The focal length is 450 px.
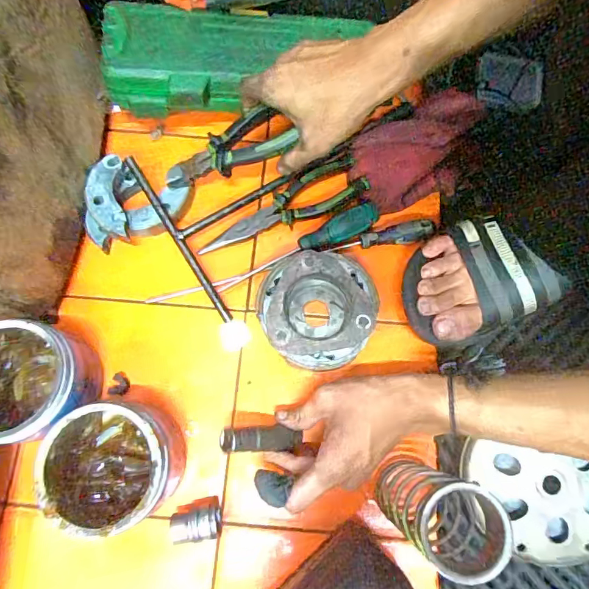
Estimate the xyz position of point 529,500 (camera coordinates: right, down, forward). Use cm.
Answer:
(19.5, 17.1, 37.1)

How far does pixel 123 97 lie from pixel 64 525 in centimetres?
38.6

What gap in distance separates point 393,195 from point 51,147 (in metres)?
0.331

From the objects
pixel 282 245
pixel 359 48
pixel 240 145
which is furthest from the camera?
pixel 282 245

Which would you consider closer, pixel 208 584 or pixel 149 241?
pixel 208 584

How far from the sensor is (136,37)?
0.442 meters

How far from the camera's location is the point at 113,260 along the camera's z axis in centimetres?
47.7

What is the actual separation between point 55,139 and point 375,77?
0.945 feet

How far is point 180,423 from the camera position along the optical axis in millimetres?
437

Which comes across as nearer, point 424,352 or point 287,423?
point 287,423

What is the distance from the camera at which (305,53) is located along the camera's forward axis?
37.9 cm

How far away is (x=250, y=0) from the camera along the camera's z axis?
461 mm

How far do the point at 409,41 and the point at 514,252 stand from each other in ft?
0.681

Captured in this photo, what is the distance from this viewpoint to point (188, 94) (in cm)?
45.4

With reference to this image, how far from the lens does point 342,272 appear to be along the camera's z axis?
442 millimetres

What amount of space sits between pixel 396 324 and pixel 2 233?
0.361 metres

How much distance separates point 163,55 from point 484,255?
368 millimetres

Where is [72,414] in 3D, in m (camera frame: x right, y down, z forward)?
(-0.177, 0.096, 0.358)

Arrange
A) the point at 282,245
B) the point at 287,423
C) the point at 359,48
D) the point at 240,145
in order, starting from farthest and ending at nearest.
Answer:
the point at 282,245
the point at 240,145
the point at 287,423
the point at 359,48

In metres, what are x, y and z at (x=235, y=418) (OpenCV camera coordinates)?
(-0.058, 0.120, 0.435)

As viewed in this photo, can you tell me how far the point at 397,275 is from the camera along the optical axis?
48.0cm

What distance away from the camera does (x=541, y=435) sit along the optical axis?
31.4 centimetres

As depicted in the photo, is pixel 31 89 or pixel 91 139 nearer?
pixel 31 89
